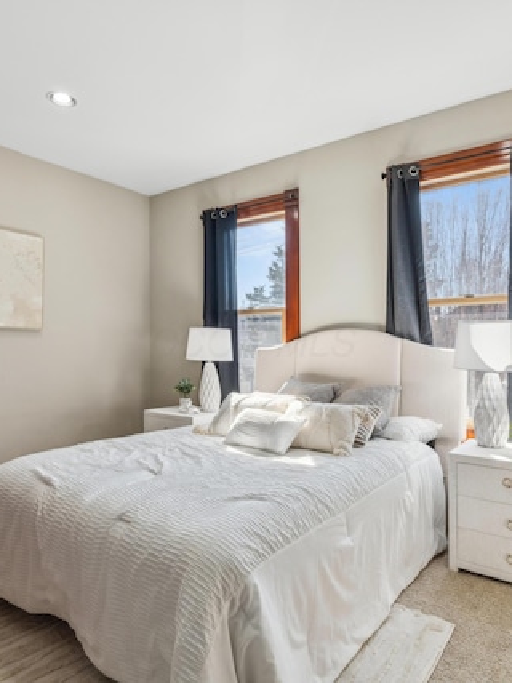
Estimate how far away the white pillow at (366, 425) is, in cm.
247.1
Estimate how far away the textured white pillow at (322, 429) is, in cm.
238.9
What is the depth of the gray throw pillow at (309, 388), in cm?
303.3
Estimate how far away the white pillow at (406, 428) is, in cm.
262.5
